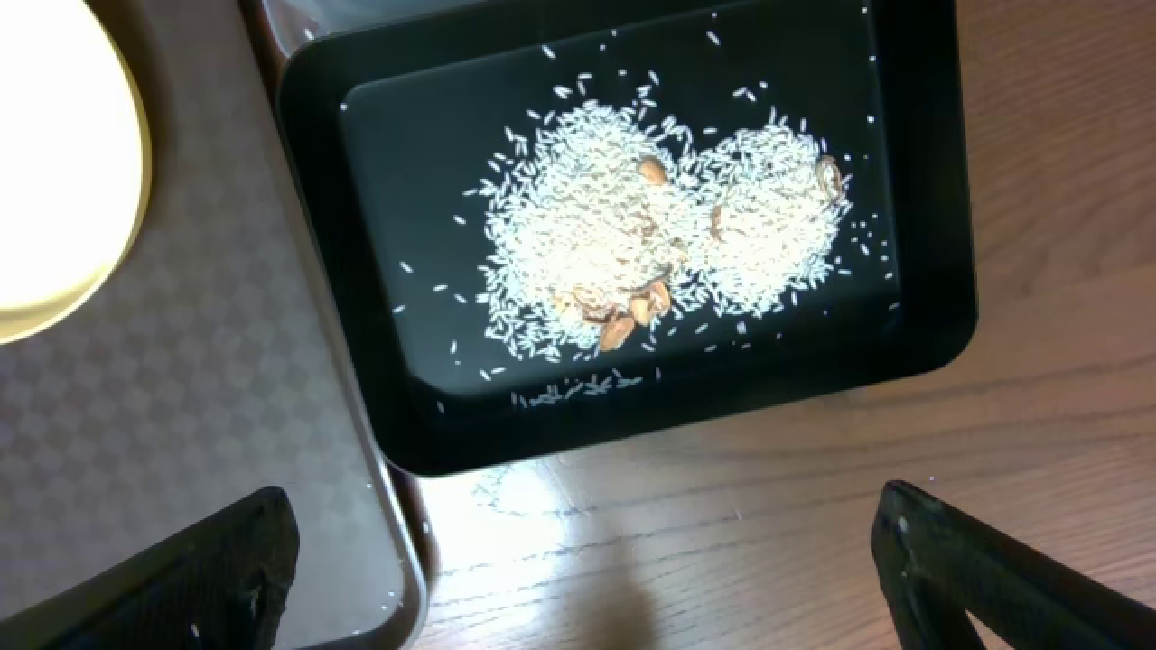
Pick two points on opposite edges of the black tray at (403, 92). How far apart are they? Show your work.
True span ≈ 27.9 cm
Edges: (327, 268), (961, 133)
Span in the image = √((961 − 327)² + (268 − 133)²) = 648 px
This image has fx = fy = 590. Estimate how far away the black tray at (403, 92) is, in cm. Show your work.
Depth = focal length × true span ÷ span in the image = 590 × 27.9 ÷ 648 = 25.4 cm
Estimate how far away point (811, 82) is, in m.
0.271
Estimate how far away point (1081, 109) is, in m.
0.281
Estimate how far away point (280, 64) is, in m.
0.260
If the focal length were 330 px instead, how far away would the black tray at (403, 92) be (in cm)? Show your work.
Depth = focal length × true span ÷ span in the image = 330 × 27.9 ÷ 648 = 14.2 cm
